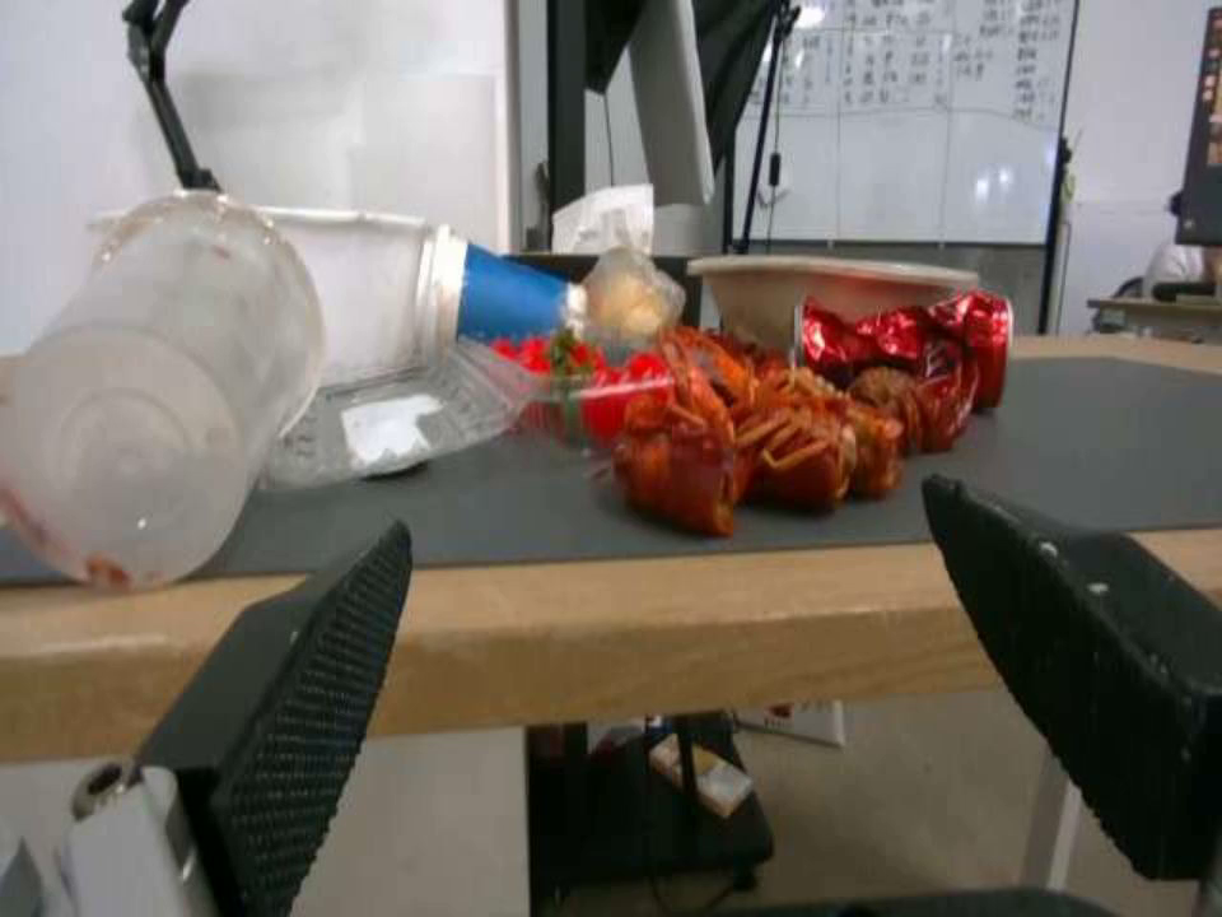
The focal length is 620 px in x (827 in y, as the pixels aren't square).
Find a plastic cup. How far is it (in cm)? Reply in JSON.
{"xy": [154, 396], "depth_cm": 15.8}
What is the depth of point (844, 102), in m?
2.508
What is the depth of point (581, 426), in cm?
28.8
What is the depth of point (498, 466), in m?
0.273
